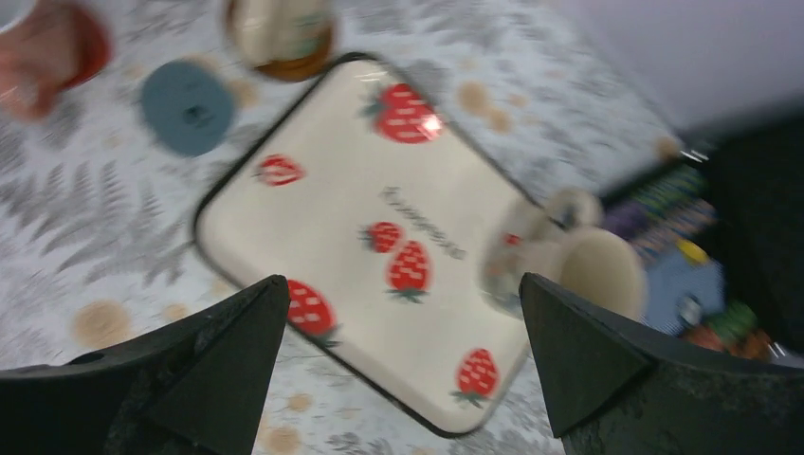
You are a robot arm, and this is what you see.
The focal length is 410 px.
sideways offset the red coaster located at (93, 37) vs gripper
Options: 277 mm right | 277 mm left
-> 277 mm left
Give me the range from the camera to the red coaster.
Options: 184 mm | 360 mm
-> 360 mm
